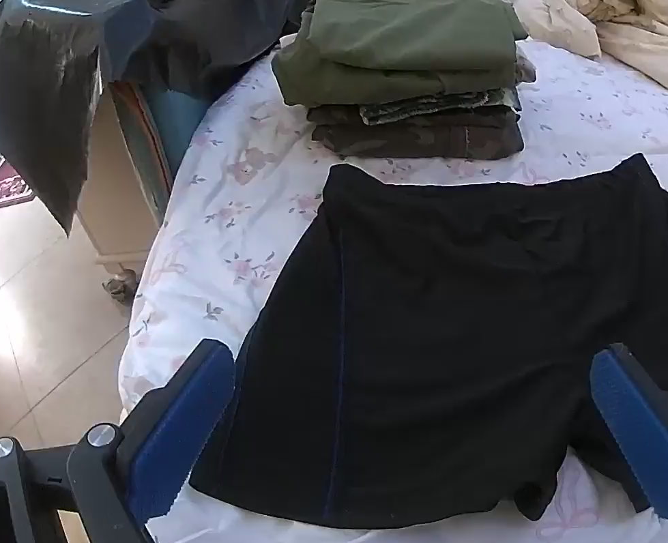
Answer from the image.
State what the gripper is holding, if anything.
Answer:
Nothing, its jaws are open
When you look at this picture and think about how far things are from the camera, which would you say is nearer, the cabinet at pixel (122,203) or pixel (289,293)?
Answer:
pixel (289,293)
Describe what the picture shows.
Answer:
An open gripper with blue jaws is over a pair of black shorts laid on a white floral bedsheet, with a stack of folded green and camouflage-patterned clothes behind them.
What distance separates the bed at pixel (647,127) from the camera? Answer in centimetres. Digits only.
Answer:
49.7
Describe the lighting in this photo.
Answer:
Daylight, with a bright glare on the floor
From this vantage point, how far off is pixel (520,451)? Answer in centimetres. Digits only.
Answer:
23.2
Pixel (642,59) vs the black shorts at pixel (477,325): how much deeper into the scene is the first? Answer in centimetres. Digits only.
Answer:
34.4
